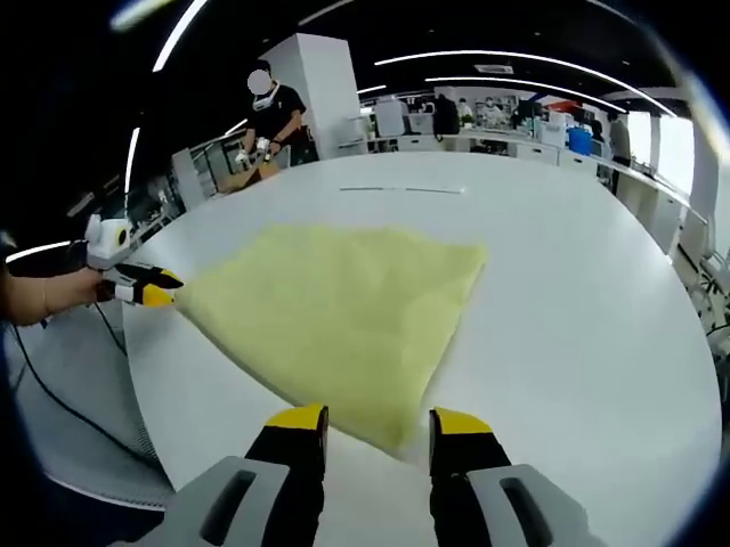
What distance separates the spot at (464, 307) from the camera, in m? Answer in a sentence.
The spot at (464, 307) is at a depth of 0.178 m.
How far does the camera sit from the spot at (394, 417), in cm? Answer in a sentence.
The spot at (394, 417) appears at a camera distance of 12.6 cm.
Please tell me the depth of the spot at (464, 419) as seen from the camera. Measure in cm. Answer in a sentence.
The spot at (464, 419) sits 8.6 cm from the camera.
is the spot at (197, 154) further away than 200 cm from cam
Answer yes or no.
Yes.
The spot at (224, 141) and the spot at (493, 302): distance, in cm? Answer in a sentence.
The Euclidean distance from the spot at (224, 141) to the spot at (493, 302) measures 598.2 cm.
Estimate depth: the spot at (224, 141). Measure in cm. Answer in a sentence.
The camera is separated from the spot at (224, 141) by 375.5 cm.
